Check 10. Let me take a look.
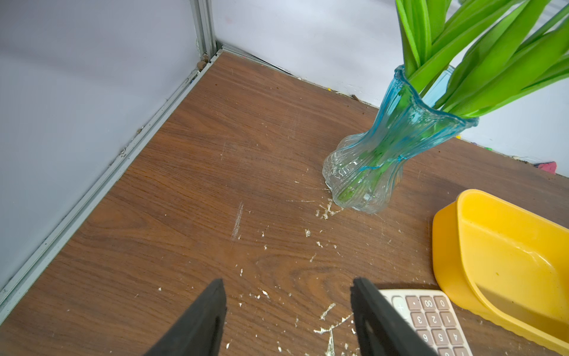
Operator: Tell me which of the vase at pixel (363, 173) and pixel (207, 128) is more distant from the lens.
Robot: pixel (207, 128)
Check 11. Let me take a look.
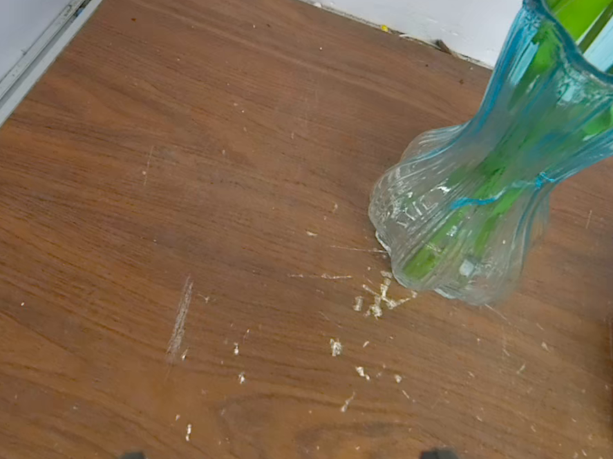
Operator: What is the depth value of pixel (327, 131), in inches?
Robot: 15.7 inches
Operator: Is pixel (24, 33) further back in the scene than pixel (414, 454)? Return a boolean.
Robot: true
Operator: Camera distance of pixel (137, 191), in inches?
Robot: 13.2 inches
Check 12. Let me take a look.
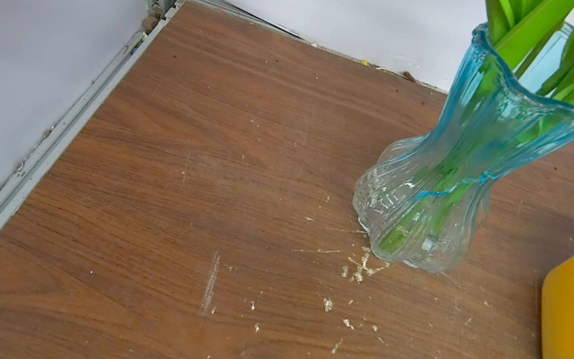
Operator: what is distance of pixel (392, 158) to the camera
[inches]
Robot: 12.6 inches
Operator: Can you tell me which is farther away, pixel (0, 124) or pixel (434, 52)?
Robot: pixel (434, 52)
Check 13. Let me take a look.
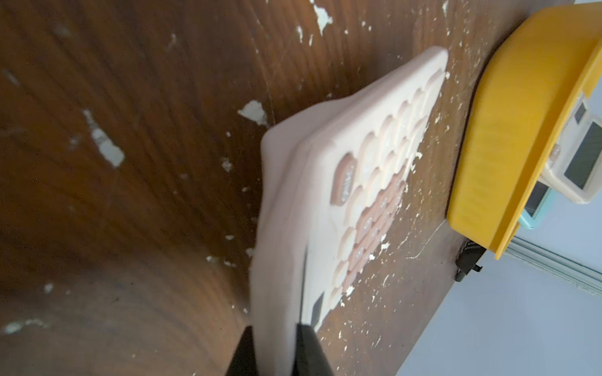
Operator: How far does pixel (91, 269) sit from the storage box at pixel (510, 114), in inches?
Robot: 11.9 inches
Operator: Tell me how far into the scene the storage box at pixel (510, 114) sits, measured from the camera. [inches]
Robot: 9.7 inches
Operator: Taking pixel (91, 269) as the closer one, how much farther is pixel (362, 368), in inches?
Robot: 12.3 inches
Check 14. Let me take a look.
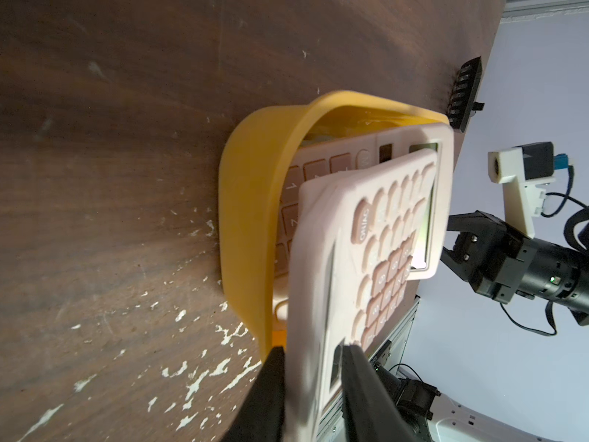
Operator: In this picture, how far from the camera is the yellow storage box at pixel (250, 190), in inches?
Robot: 4.5 inches
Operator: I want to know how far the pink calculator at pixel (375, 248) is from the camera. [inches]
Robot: 3.8 inches
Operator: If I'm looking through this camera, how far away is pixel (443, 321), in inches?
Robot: 27.4 inches
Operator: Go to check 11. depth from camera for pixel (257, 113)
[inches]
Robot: 15.4 inches
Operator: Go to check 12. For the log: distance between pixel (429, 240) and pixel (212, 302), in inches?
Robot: 7.4 inches
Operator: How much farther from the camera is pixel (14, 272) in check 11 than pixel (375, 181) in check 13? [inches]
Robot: 6.8 inches
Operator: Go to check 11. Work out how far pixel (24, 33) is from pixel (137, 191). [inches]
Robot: 8.0 inches
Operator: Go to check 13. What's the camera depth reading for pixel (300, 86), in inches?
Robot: 4.2 inches
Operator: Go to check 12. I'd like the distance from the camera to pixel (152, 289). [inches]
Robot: 11.2 inches
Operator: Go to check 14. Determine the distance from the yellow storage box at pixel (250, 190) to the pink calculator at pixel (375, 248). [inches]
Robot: 2.4 inches
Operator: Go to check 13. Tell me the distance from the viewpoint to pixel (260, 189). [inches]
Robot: 4.4 inches
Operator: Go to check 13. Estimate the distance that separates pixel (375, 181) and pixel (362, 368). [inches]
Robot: 14.1 inches
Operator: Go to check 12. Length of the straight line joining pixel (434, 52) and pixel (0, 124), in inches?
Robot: 19.5 inches
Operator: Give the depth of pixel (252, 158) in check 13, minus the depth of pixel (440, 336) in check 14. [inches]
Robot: -23.9 inches
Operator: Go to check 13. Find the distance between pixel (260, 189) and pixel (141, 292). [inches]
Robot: 2.2 inches
